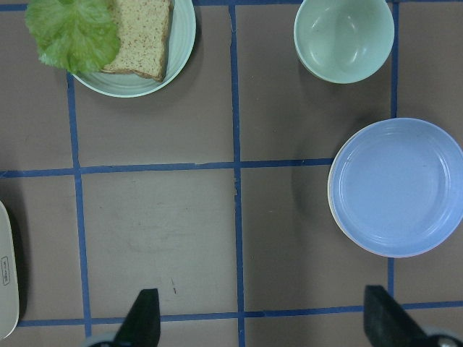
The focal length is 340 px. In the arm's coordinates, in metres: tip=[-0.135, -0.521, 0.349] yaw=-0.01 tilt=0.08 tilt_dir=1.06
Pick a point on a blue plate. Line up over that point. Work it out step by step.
Blue plate: at (396, 177)
Spot straight below the gripper: (235, 202)
Error right in the picture: about 0.246 m
Error up in the picture: about 0.032 m
Picture right, in the arm's axes = (cos(yaw), sin(yaw)) = (cos(-0.01), sin(-0.01)) = (1.000, -0.010)
Picture up, in the arm's axes = (-sin(yaw), cos(yaw)) = (0.010, 1.000)
Move = error right * picture right + error up * picture up = 0.246 * (1.000, -0.010) + 0.032 * (0.010, 1.000) = (0.246, 0.030) m
Goal = tip + move = (-0.135, -0.521) + (0.246, 0.030) = (0.111, -0.491) m
Length of the move = sqrt(0.246^2 + 0.030^2) = 0.248 m
Already lined up (within 0.02 m)? 0.248 >= 0.02, so no
